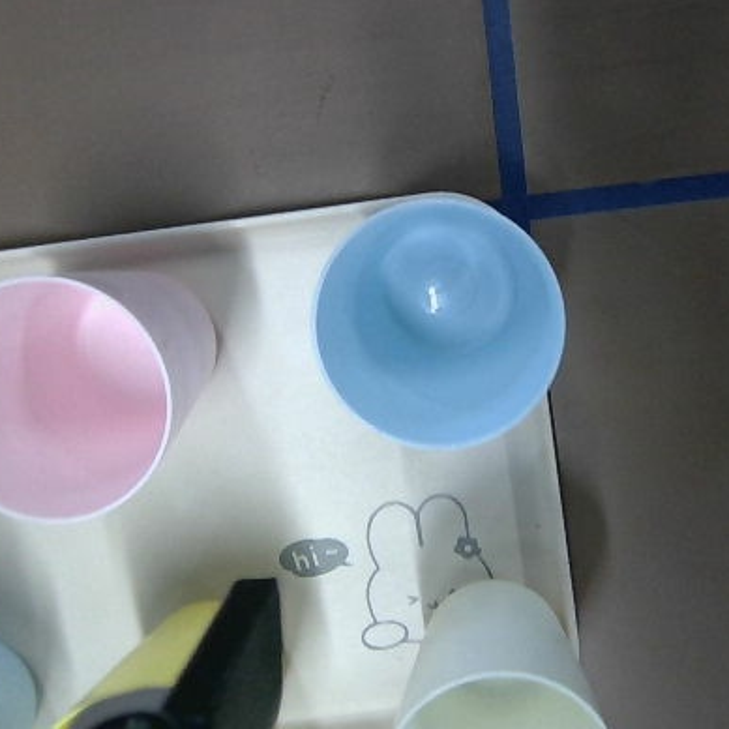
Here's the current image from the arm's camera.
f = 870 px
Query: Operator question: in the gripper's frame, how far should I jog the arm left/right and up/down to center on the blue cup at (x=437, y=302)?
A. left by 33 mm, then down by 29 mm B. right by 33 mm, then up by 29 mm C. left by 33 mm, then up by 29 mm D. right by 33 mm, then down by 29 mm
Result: C
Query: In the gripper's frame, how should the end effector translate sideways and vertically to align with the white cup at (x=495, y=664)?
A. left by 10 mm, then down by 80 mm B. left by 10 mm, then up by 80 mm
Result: A
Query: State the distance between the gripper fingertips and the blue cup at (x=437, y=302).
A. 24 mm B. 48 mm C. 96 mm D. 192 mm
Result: D
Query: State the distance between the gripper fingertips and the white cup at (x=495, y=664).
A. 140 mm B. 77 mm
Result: A
